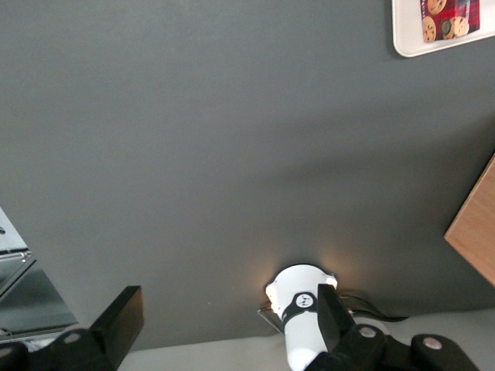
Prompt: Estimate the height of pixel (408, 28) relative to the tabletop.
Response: 0 millimetres

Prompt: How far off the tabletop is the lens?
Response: 611 millimetres

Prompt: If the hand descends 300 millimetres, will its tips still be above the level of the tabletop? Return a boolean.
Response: true

